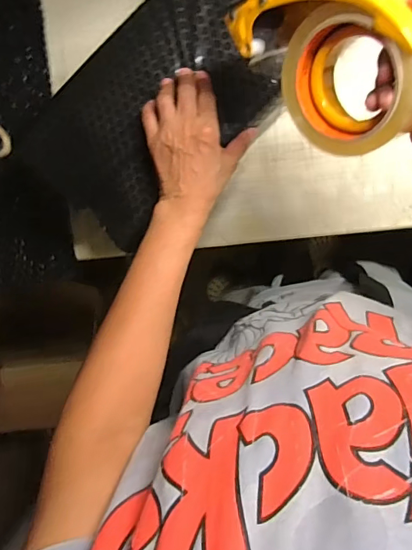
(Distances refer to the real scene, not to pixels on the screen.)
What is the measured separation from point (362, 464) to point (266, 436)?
55 mm

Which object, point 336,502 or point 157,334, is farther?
point 157,334

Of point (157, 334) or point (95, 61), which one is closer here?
point (157, 334)

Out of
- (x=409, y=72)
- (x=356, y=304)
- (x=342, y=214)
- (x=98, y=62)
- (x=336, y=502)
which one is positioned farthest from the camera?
(x=342, y=214)

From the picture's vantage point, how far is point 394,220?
0.528 m

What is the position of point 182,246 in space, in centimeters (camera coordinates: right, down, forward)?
(-2.0, -3.0, 39.5)

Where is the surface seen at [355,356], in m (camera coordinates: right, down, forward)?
(0.102, 0.052, 0.285)

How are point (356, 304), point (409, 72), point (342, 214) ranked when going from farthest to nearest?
1. point (342, 214)
2. point (356, 304)
3. point (409, 72)

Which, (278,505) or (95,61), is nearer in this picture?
(278,505)

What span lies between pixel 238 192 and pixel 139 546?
1.347 feet

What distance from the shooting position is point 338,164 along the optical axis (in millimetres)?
532

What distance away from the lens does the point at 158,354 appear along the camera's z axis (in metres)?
0.387

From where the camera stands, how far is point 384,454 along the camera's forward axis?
213 millimetres

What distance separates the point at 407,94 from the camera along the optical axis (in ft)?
0.771

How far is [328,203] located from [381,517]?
413mm

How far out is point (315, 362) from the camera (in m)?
0.293

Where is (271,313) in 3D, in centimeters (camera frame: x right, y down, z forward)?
(6.9, 3.5, 43.2)

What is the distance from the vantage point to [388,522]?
18.8cm

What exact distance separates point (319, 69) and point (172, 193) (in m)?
0.182

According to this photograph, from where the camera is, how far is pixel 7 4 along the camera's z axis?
1.902 ft

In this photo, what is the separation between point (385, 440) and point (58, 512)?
0.205 m

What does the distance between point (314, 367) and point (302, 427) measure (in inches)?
2.08

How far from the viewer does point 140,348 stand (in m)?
0.376
